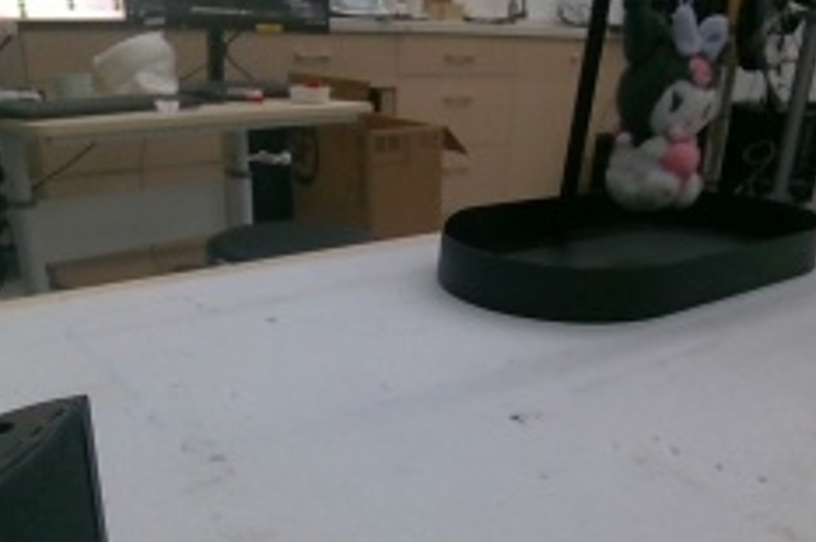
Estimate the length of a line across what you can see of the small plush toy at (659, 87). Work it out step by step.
Physical size ≈ 6.2 cm
Edges: (619, 83), (717, 93)
Size in the image = √((717 − 619)² + (93 − 83)²) = 99 px
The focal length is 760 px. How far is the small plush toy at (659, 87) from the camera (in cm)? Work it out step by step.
Depth = focal length × physical size / size in the image = 760 × 6.2 / 99 = 47.6 cm
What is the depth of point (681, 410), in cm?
30.7
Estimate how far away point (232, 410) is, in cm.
30.1
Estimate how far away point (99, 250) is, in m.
1.917
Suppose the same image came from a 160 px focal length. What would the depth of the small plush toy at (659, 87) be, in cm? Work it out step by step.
Depth = focal length × physical size / size in the image = 160 × 6.2 / 99 = 10.0 cm
